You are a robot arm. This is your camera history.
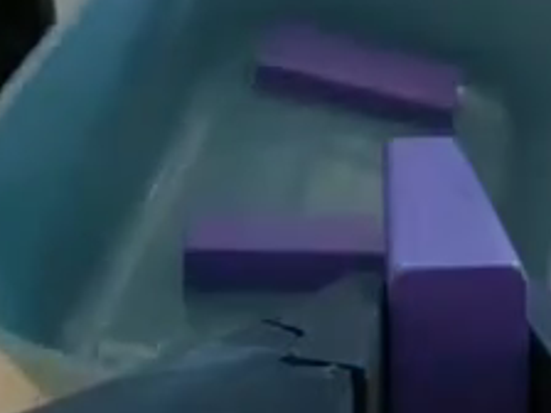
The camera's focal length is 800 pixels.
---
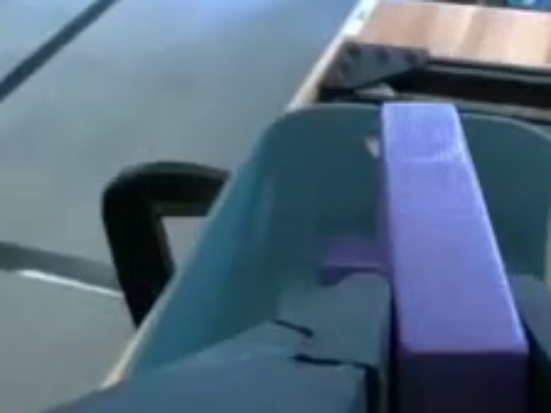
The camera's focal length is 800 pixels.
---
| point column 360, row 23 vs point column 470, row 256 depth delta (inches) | 20.3 |
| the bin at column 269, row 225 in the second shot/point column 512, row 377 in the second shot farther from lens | bin at column 269, row 225 in the second shot |
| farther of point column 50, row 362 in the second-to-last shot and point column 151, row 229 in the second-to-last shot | point column 151, row 229 in the second-to-last shot |
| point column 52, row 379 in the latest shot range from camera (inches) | 57.2 |
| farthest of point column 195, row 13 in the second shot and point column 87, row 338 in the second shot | point column 195, row 13 in the second shot |
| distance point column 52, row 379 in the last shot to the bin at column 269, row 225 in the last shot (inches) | 46.2 |
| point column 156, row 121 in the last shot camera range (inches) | 80.8 |
